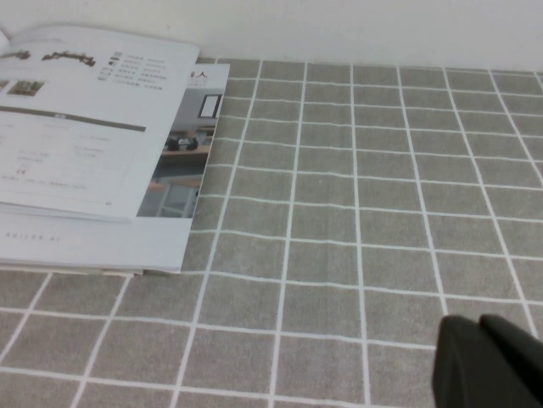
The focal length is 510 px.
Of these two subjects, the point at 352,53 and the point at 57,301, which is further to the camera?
the point at 352,53

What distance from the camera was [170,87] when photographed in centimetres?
48.3

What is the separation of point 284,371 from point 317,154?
0.210 metres

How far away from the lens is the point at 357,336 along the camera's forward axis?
28.8 cm

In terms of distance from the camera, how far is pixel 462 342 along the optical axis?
9.4cm

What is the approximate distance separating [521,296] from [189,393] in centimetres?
20.5

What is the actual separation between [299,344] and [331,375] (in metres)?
0.024

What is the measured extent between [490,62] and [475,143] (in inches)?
6.24

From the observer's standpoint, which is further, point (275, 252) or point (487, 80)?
point (487, 80)

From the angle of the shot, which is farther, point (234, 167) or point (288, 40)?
point (288, 40)

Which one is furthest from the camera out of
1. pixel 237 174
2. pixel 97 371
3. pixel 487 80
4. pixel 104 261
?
pixel 487 80

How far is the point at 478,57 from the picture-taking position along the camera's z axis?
0.548 m

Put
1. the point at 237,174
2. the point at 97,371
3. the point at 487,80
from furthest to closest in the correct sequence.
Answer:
the point at 487,80 → the point at 237,174 → the point at 97,371

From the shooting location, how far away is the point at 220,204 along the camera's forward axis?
374 millimetres

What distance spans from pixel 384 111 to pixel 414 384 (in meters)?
0.289

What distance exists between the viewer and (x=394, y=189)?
0.392m

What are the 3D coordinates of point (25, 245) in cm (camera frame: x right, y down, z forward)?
(-15.2, 1.7, 32.3)

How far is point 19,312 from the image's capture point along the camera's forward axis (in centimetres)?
29.8

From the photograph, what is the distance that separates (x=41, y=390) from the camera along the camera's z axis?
0.260 m

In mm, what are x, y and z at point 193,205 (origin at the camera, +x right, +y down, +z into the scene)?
(-52, -9, 358)

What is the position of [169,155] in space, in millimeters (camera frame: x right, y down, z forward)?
(-78, -49, 402)

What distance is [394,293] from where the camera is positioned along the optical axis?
1.026 ft

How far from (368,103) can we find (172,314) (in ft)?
0.991
